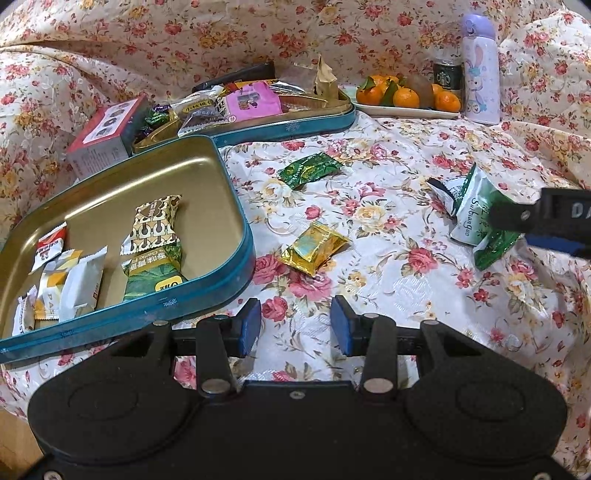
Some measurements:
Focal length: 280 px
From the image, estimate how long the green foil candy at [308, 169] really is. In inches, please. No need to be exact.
2 in
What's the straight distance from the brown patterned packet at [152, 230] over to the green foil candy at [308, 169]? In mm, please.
148 mm
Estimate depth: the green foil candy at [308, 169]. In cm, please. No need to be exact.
25 cm
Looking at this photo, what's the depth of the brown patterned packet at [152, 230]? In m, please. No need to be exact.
0.20 m
